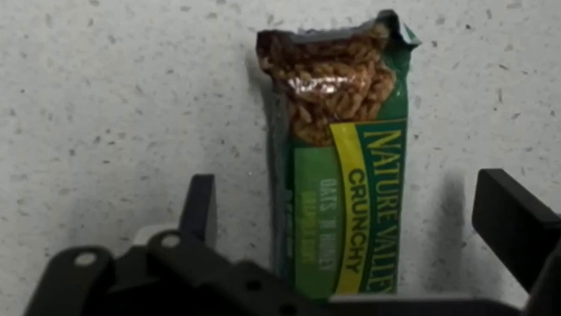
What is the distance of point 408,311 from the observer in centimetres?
9.7

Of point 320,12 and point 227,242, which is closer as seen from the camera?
point 320,12

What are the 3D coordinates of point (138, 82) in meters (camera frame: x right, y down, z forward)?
(-0.049, -0.026, 0.165)

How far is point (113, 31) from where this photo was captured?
15.9cm

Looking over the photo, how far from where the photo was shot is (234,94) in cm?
17.1

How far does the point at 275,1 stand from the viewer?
0.535 feet

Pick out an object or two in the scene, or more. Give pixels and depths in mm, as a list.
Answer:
- wrapped granola bar (316, 215): 164 mm

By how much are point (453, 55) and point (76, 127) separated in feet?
0.448

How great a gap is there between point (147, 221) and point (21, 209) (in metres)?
0.046

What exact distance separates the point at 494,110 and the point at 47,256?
17.7 cm

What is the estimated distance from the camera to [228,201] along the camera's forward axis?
0.600 feet

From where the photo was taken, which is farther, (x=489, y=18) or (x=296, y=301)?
(x=489, y=18)

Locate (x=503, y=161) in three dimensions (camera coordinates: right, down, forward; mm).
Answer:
(85, 1, 191)

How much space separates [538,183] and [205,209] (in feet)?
0.447

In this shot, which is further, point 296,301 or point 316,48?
point 316,48

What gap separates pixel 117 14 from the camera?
0.157m

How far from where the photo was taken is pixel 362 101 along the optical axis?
6.01 inches

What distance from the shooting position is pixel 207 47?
165 millimetres
